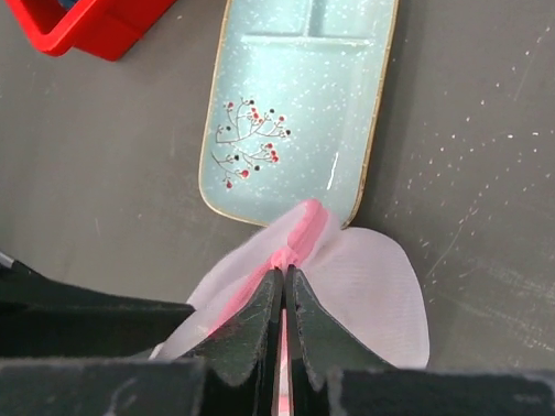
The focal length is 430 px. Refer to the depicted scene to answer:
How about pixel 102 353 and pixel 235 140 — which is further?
pixel 235 140

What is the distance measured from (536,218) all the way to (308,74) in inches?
7.75

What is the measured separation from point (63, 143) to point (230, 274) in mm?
343

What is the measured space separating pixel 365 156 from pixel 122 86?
253 mm

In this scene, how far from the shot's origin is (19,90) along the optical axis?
47.1 centimetres

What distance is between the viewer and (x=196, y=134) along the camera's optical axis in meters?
0.387

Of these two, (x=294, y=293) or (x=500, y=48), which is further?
(x=500, y=48)

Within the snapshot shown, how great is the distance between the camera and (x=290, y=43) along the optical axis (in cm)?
34.6

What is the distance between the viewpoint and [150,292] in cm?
39.8

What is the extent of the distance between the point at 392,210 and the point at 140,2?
0.891 ft

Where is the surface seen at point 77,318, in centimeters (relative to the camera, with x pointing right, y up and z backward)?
(-7.2, -4.0, -15.6)

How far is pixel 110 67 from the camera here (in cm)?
42.6

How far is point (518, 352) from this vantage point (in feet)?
0.935

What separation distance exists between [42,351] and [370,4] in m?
0.304

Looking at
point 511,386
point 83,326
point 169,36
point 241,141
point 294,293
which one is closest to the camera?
point 511,386

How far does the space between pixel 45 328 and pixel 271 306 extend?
0.308 feet

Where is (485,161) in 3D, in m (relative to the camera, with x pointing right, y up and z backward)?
(0.147, 0.033, -0.299)

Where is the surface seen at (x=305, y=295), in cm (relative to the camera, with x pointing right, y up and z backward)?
(0.8, -2.3, -11.4)

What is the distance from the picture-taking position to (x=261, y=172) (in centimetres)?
35.2

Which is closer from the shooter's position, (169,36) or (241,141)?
(241,141)

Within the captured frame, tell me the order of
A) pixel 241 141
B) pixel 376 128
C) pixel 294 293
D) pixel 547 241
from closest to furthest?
pixel 294 293, pixel 547 241, pixel 376 128, pixel 241 141

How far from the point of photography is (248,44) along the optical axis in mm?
355

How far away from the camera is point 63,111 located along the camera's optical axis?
44.6 centimetres
